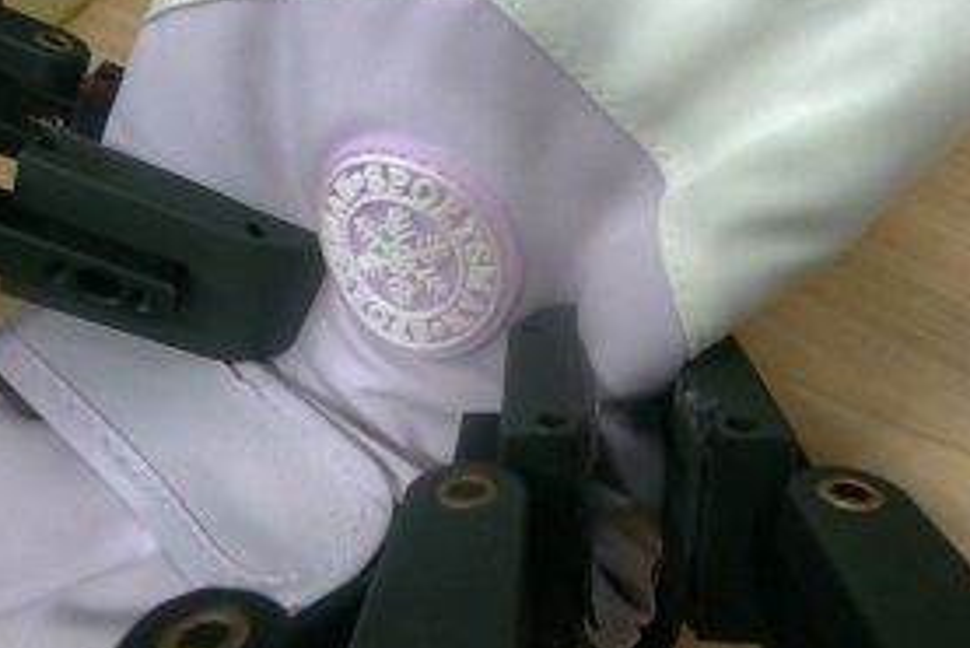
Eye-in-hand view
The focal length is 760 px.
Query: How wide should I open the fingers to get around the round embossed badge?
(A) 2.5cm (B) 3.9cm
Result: (A)
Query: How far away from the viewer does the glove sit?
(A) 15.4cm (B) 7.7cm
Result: (B)
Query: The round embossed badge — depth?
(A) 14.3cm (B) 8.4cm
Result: (B)
